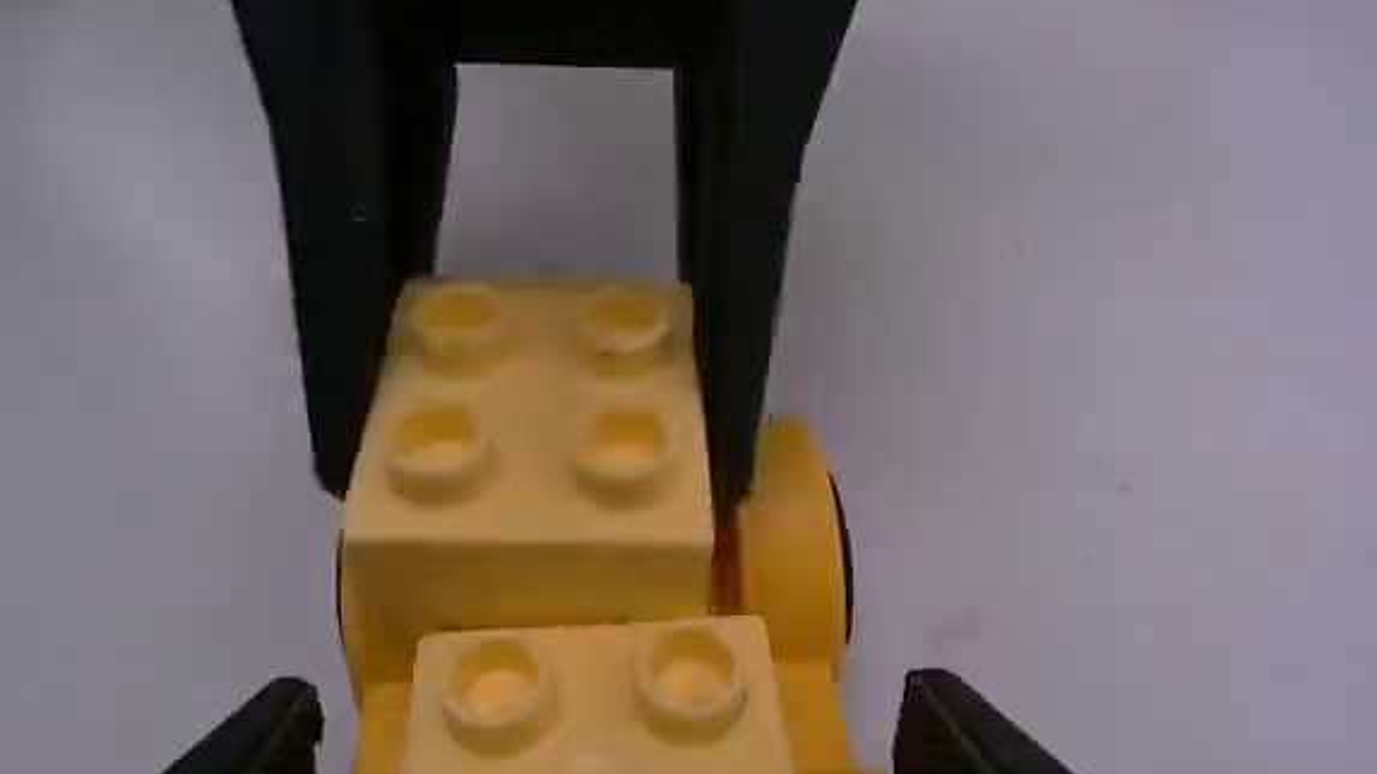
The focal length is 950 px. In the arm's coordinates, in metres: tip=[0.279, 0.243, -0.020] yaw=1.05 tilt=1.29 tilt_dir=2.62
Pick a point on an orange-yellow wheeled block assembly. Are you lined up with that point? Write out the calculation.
Orange-yellow wheeled block assembly: at (606, 765)
Where the gripper would land if it went straight down: (625, 731)
Offset right in the picture ≈ -0.001 m
Offset up in the picture ≈ -0.010 m
Picture right, in the arm's axes = (cos(yaw), sin(yaw)) = (cos(1.05), sin(1.05)) = (0.498, 0.867)
Picture up, in the arm's axes = (-sin(yaw), cos(yaw)) = (-0.867, 0.498)
Move = offset right × picture right + offset up × picture up = -0.001 × (0.498, 0.867) + (-0.010) × (-0.867, 0.498) = (0.008, -0.006) m
Target = tip + move = (0.279, 0.243) + (0.008, -0.006) = (0.287, 0.237) m
Length of the move = √(0.008² + (-0.006)²) = 0.010 m
Lined up (within 0.02 m)? 0.010 < 0.02, so yes
